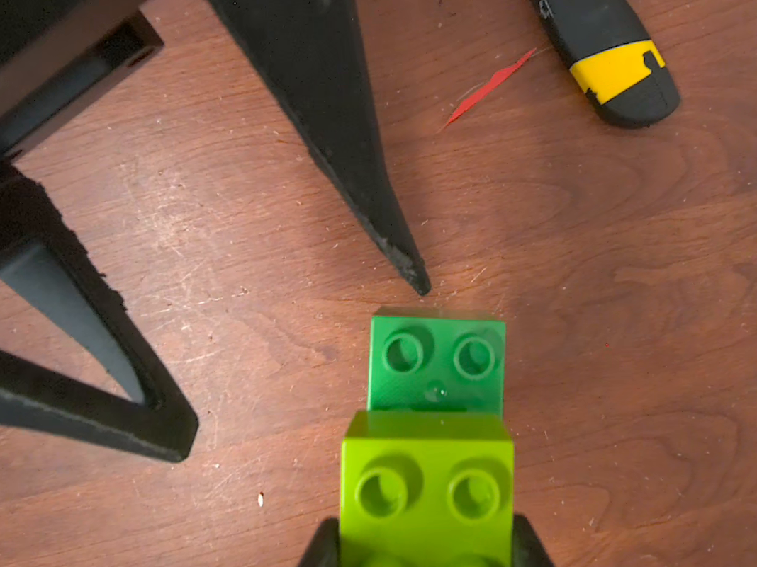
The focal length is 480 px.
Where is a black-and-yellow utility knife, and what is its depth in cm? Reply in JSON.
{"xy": [599, 33], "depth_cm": 22.8}
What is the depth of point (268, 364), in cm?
24.0
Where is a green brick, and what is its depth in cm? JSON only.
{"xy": [438, 367], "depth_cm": 11.1}
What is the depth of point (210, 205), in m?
0.24
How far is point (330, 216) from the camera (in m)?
0.24
